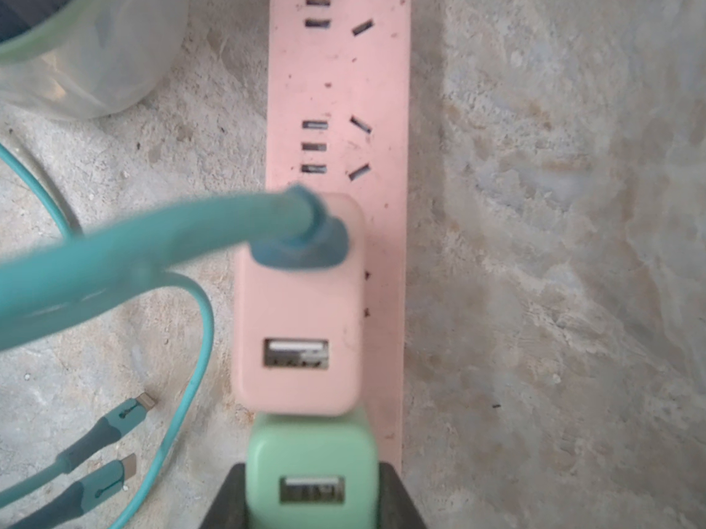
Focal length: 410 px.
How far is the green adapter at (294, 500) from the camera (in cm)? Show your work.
Real span ≈ 2.5 cm
Endpoints: (246, 500), (377, 500)
Span in pixels = 377 − 246 = 131 px
Depth = focal length × real span / span in pixels = 410 × 2.5 / 131 = 7.8 cm
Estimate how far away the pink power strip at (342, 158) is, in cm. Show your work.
Real span ≈ 4.5 cm
Endpoints: (266, 157), (407, 160)
Span in pixels = √((407 − 266)² + (160 − 157)²) = 141 px
Depth = focal length × real span / span in pixels = 410 × 4.5 / 141 = 13.1 cm
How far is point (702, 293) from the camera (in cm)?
16.2
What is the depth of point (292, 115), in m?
0.130
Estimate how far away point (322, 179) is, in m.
0.130
